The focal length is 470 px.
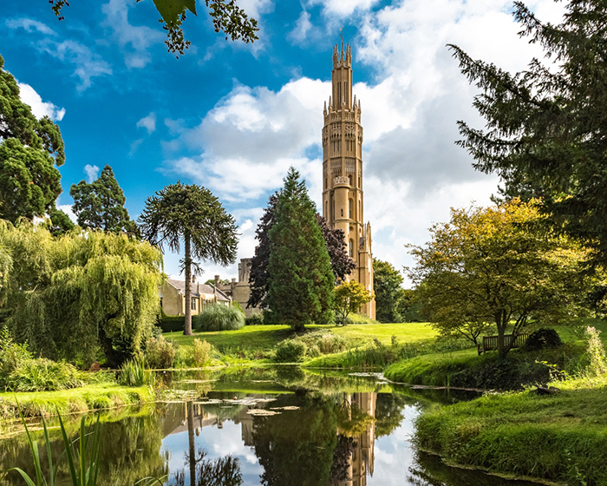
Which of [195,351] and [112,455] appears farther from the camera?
[195,351]

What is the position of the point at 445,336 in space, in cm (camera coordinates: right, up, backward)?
(516, -339, -1717)

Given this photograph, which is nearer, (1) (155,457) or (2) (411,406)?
(1) (155,457)

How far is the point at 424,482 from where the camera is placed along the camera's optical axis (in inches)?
262

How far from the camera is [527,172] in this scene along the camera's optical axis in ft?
26.3

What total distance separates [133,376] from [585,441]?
12.9 metres

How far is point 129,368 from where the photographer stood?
15227 mm

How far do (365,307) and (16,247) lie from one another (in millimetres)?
52537

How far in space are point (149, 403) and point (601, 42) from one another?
13533mm

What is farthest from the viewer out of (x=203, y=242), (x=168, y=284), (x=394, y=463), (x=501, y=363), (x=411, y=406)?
(x=168, y=284)

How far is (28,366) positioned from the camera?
42.4ft

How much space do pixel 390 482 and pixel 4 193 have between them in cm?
2291

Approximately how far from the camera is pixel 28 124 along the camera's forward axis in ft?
78.9

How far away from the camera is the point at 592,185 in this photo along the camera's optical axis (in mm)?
7395

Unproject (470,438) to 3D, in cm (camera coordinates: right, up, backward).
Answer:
(267, -313, -755)

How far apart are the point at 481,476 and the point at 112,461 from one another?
5818mm

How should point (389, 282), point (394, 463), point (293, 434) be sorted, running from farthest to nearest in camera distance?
1. point (389, 282)
2. point (293, 434)
3. point (394, 463)

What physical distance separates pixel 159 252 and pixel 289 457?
13.7 meters

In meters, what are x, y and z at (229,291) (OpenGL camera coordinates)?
(-11.49, -7.46, -73.12)

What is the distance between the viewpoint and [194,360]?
25.5m

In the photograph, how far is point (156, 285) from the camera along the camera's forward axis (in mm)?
17906

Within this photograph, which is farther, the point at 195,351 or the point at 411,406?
the point at 195,351

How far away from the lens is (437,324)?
57.5 feet
